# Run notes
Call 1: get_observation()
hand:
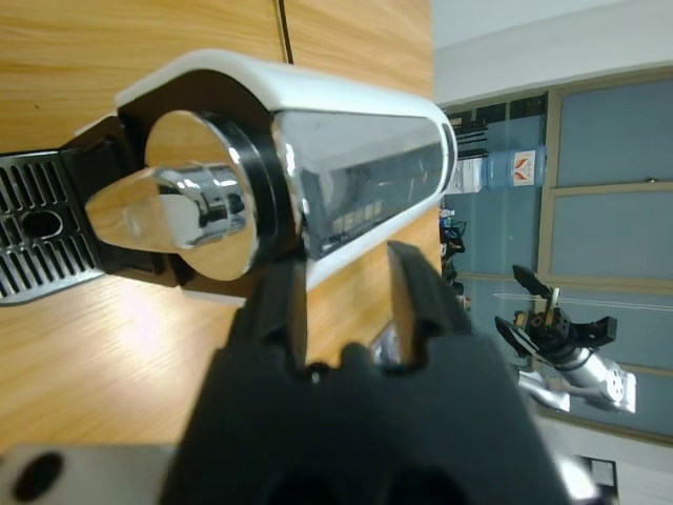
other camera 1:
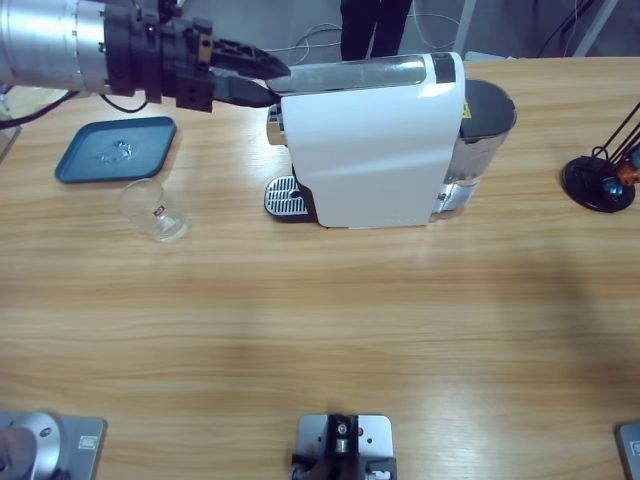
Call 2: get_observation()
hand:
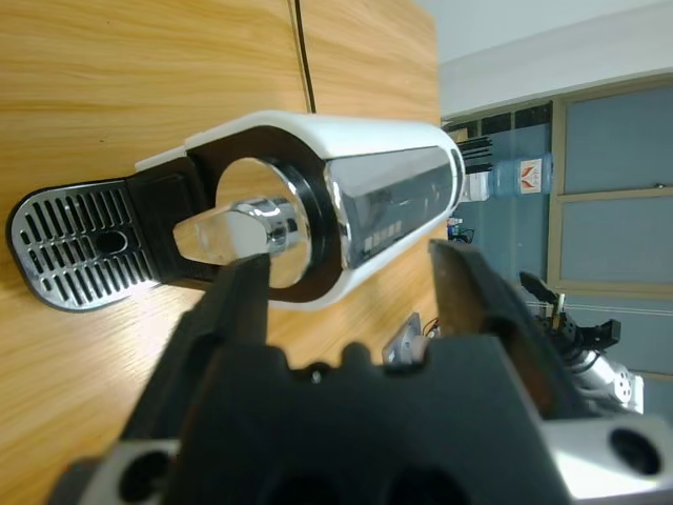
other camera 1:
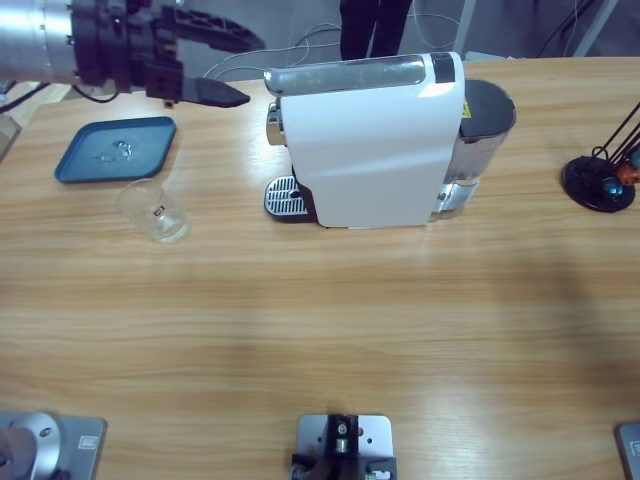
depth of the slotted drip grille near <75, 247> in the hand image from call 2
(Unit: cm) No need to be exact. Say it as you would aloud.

Twenty-one centimetres.

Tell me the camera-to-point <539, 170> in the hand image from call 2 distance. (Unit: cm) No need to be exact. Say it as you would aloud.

Two hundred thirty-three centimetres.

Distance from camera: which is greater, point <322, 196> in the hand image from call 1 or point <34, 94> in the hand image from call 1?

Point <34, 94> in the hand image from call 1.

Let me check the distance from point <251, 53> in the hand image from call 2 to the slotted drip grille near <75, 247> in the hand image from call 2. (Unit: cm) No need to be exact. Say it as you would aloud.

Twenty-eight centimetres.

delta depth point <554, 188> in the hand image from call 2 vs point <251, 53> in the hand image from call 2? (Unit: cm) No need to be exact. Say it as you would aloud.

Two hundred seven centimetres.

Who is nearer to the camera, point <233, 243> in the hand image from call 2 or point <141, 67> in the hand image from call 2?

Point <233, 243> in the hand image from call 2.

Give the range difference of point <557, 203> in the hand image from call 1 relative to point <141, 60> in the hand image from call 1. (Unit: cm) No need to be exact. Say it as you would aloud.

Two hundred eleven centimetres.

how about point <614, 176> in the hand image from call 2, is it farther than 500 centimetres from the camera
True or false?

False.

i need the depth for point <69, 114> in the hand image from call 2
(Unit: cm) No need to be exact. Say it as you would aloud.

Twenty-two centimetres.

